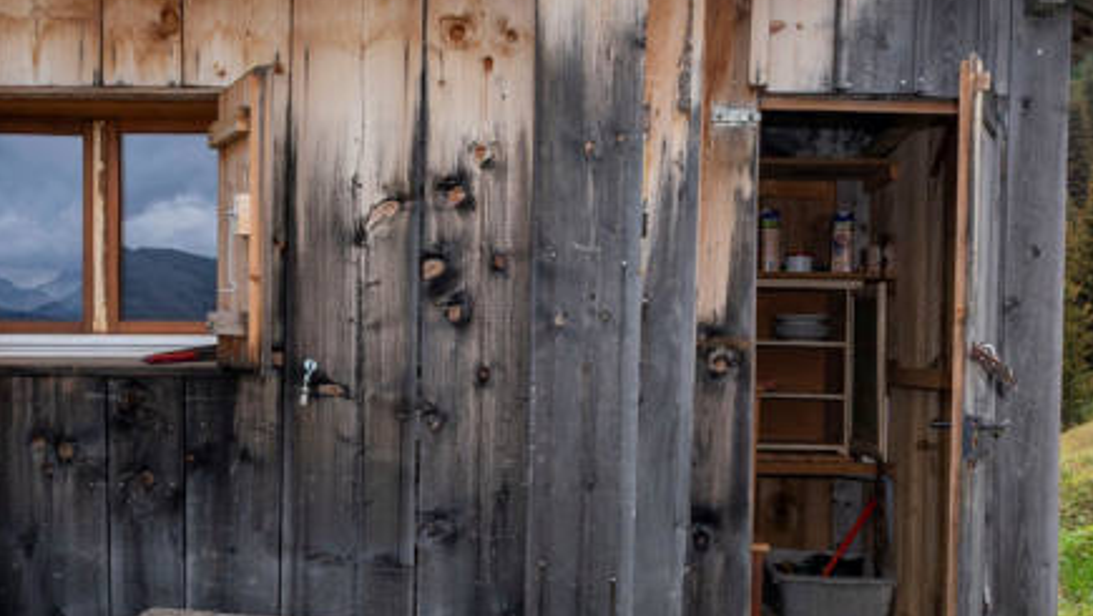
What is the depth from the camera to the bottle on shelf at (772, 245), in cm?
655.1
